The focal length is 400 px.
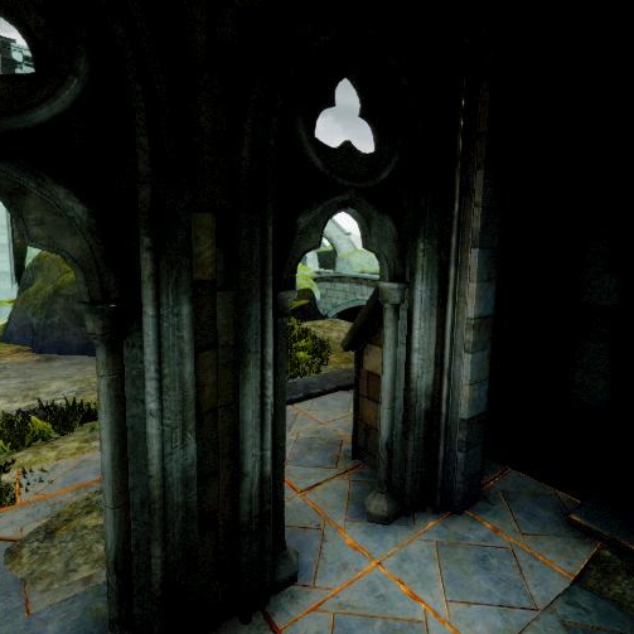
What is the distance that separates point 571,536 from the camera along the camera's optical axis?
11.8 ft

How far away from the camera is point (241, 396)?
2597 millimetres

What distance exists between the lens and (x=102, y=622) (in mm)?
2957

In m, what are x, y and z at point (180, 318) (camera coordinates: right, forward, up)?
(-0.73, 2.28, 0.00)

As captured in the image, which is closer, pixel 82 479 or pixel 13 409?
pixel 82 479

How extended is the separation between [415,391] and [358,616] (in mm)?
1695

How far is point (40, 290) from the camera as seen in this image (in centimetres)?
1149

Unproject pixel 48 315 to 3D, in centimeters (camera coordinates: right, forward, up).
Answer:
(-668, 1074, 7)

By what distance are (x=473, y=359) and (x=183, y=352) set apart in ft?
8.36

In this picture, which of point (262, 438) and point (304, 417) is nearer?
point (262, 438)

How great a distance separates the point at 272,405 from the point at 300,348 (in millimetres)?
6102

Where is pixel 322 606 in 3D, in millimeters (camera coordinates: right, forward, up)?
(55, 3026, -2048)

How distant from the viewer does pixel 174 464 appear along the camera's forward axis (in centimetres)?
244

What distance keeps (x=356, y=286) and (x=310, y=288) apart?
404 centimetres

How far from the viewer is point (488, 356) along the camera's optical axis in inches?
149

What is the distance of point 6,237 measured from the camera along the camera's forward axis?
16.7m

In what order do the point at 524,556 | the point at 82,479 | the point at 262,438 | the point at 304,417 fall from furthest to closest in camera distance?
the point at 304,417 → the point at 82,479 → the point at 524,556 → the point at 262,438

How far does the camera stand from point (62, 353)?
34.4ft

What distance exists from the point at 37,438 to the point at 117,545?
12.7ft

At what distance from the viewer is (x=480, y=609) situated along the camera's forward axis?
2.95 m

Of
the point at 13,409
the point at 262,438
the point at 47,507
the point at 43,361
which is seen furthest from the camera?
the point at 43,361

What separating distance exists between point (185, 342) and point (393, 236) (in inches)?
74.8

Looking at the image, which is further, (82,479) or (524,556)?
(82,479)
